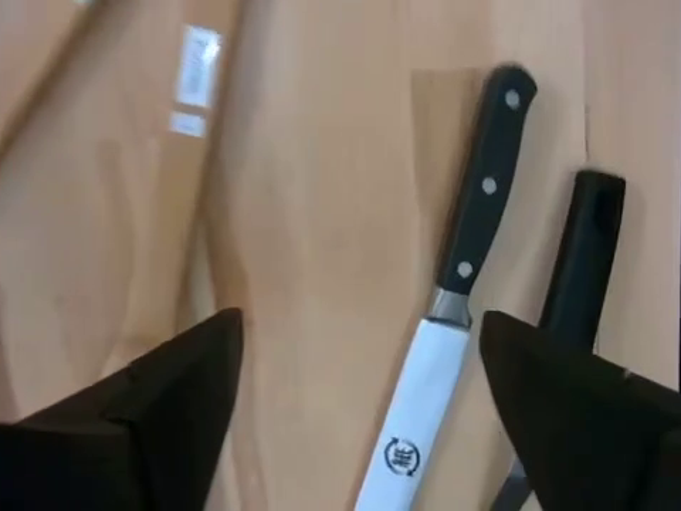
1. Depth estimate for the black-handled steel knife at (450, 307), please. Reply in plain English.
Looking through the camera, the black-handled steel knife at (450, 307) is about 0.203 metres away.
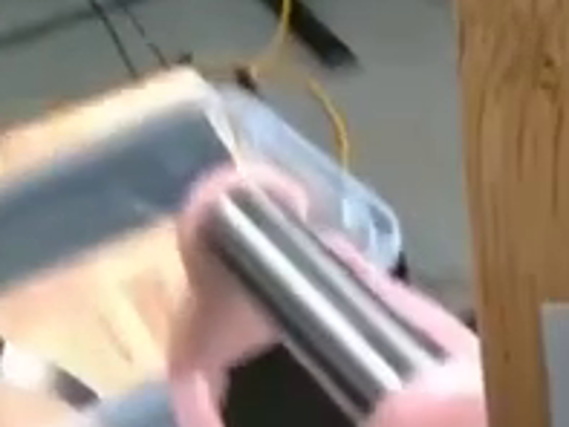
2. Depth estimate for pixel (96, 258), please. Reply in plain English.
Looking through the camera, pixel (96, 258) is about 0.695 metres away.
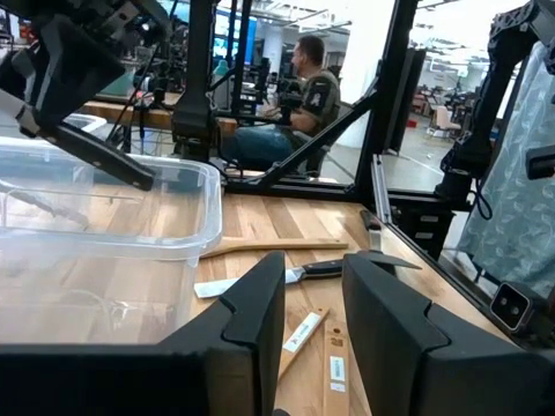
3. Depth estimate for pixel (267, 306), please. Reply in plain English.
Looking through the camera, pixel (267, 306) is about 0.072 metres away.
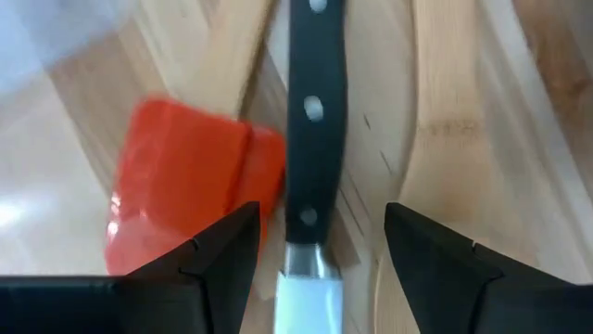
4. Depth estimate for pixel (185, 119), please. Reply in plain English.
Looking through the camera, pixel (185, 119) is about 0.111 metres away.
